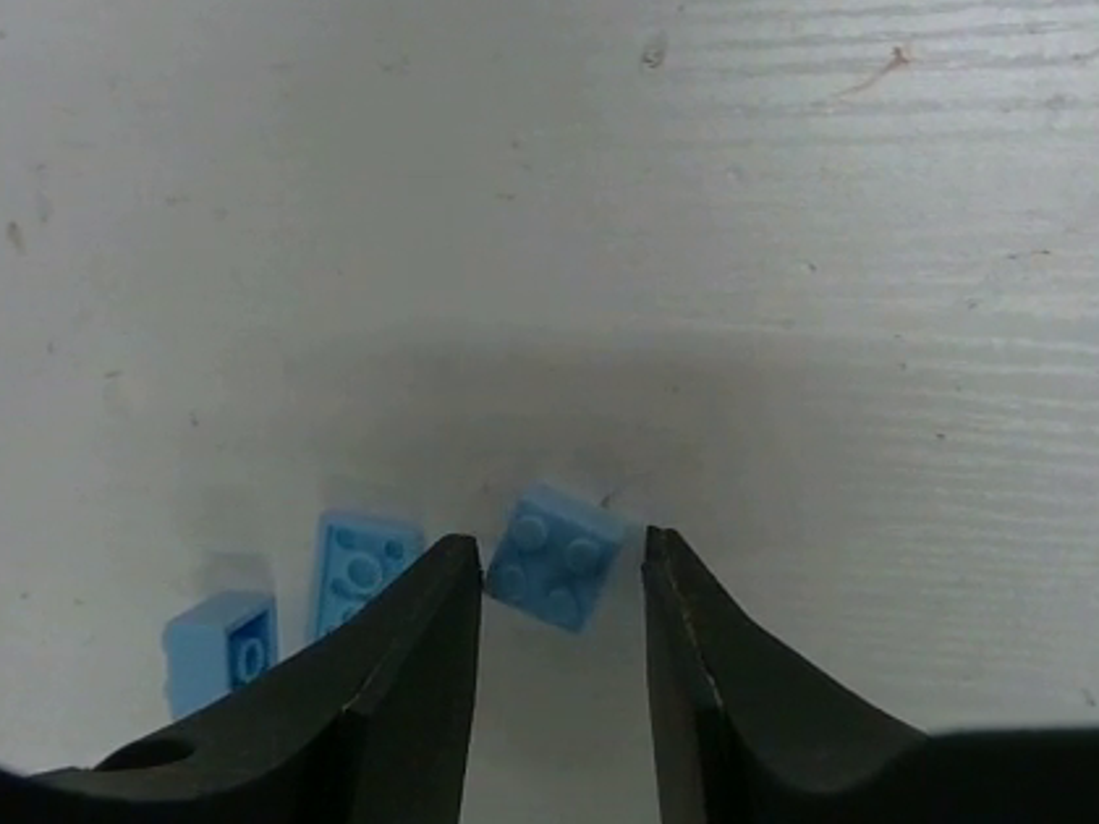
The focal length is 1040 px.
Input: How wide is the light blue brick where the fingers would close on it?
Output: 1.7 centimeters.
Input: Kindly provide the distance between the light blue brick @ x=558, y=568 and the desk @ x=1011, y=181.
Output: 8.3 centimeters.
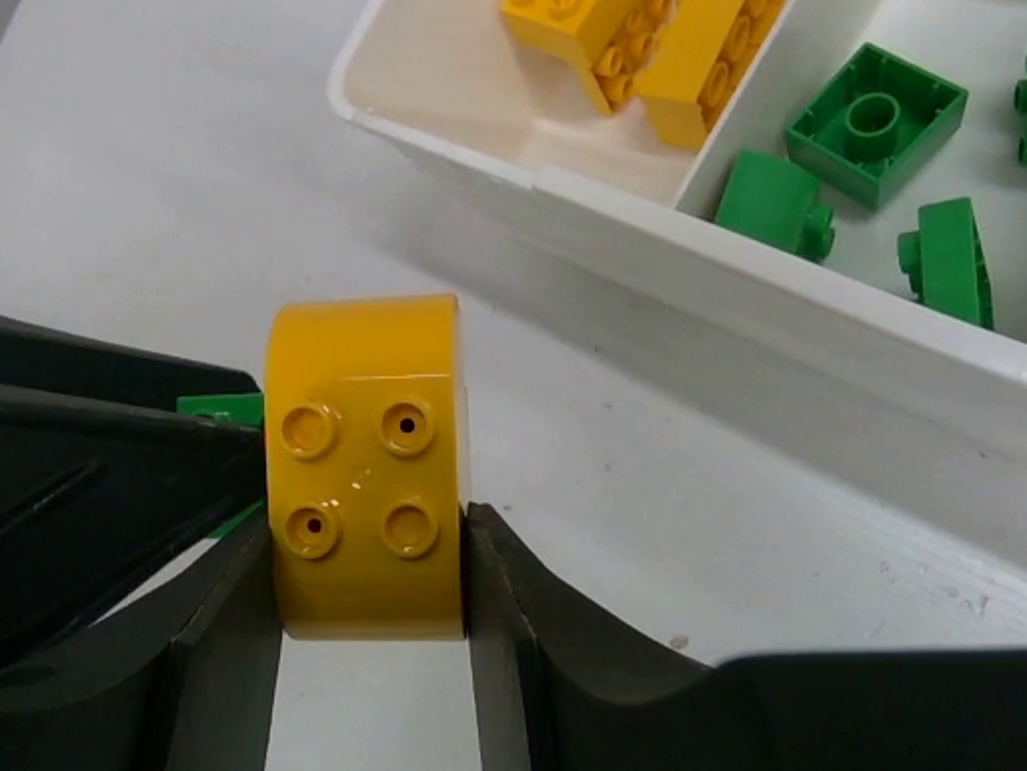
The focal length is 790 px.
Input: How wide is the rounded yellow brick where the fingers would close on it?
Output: 3.2 centimeters.
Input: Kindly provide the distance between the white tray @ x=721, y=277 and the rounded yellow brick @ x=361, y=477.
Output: 10.1 centimeters.
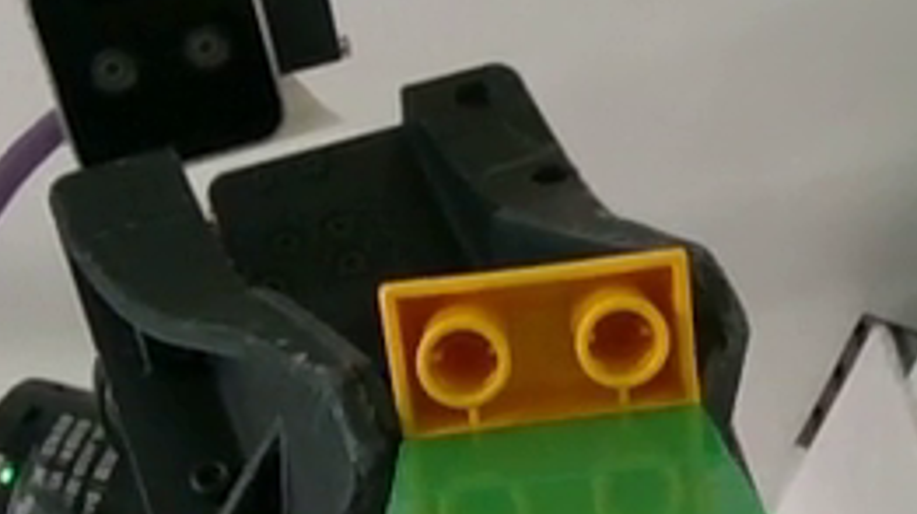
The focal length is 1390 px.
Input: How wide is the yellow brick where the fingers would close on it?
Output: 1.6 centimeters.
